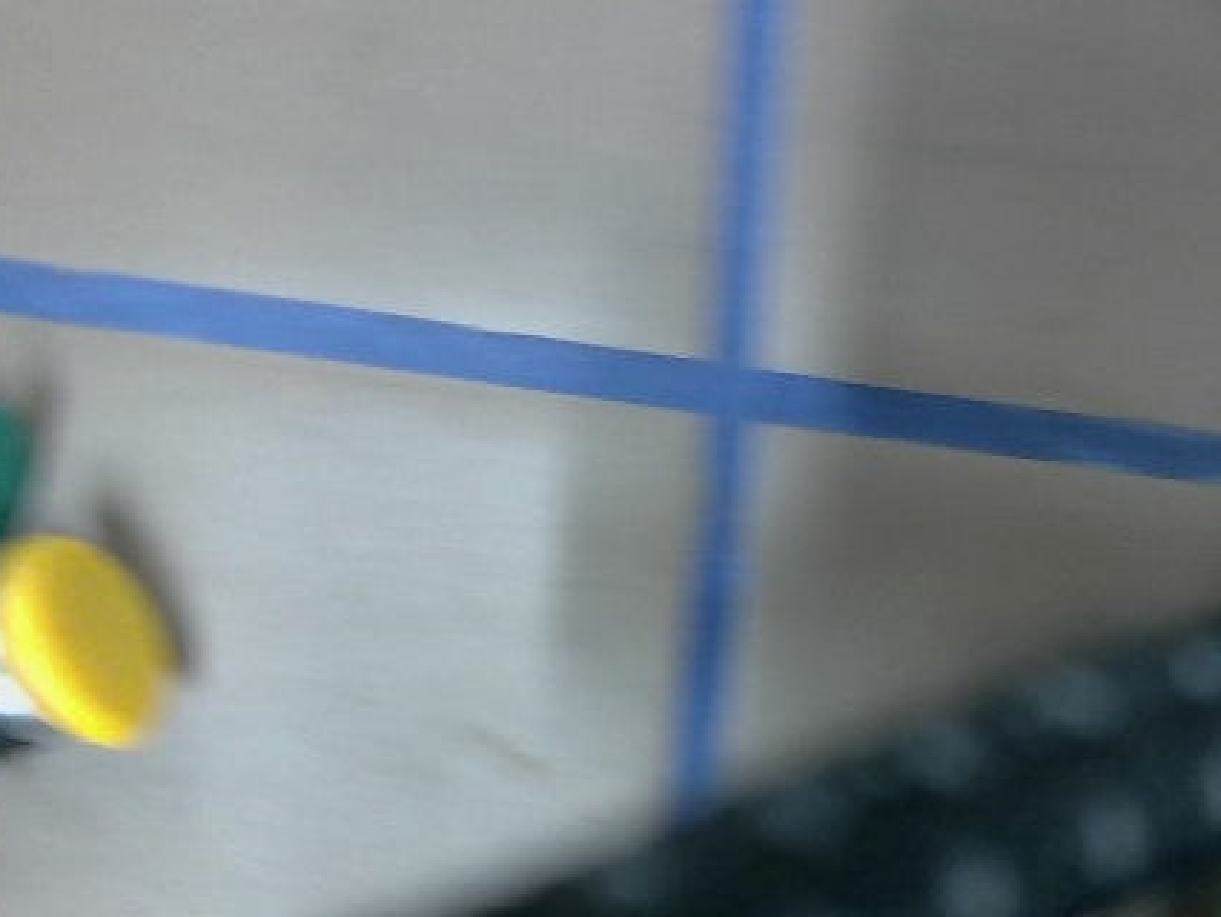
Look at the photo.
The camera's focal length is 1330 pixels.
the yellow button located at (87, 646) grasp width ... 40 millimetres
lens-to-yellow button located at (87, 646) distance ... 231 millimetres
